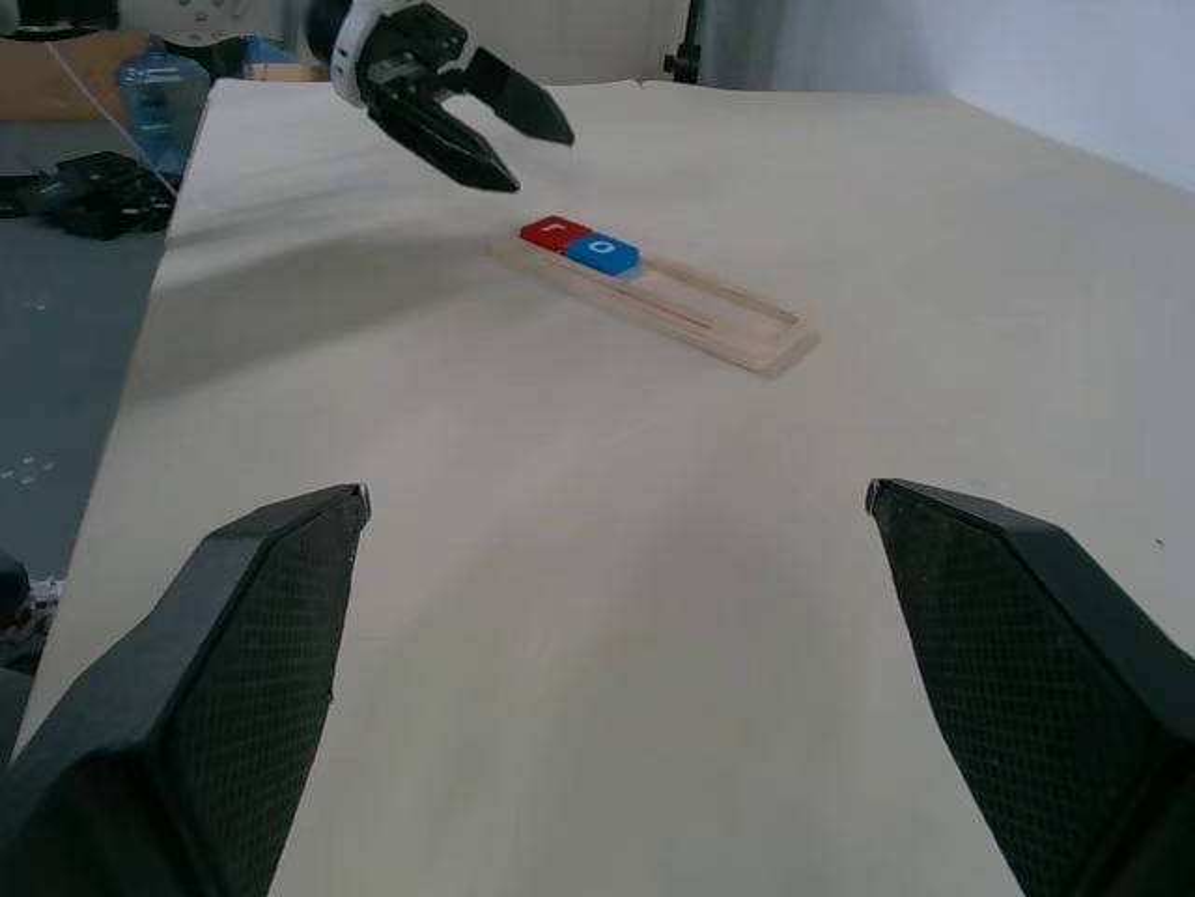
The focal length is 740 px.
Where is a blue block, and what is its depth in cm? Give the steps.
Pixel: (604, 253)
Opposite edges: (573, 241), (636, 266)
Apparent size = sqrt((636 - 573)**2 + (266 - 241)**2) = 68 px
Real size ~ 3.9 cm
Distance = focal length * real size / apparent size = 740 * 3.9 / 68 = 42.4 cm
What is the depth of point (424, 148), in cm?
36.8
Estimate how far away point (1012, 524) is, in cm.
7.7
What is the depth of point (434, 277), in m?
0.378
